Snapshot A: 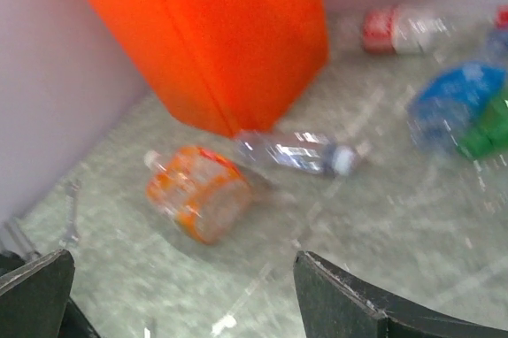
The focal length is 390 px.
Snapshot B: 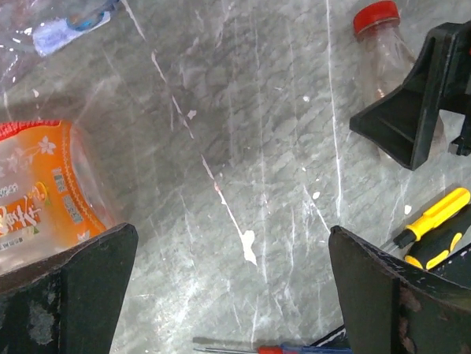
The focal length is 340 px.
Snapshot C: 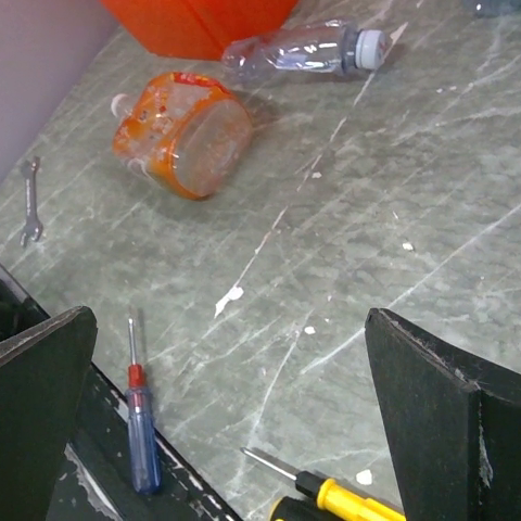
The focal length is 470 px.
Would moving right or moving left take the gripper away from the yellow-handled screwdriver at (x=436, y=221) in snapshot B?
left
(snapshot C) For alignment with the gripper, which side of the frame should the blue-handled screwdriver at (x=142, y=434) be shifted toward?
right
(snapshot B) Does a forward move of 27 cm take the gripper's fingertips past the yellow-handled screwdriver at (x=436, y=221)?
yes
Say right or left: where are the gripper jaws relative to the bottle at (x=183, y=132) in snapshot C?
right
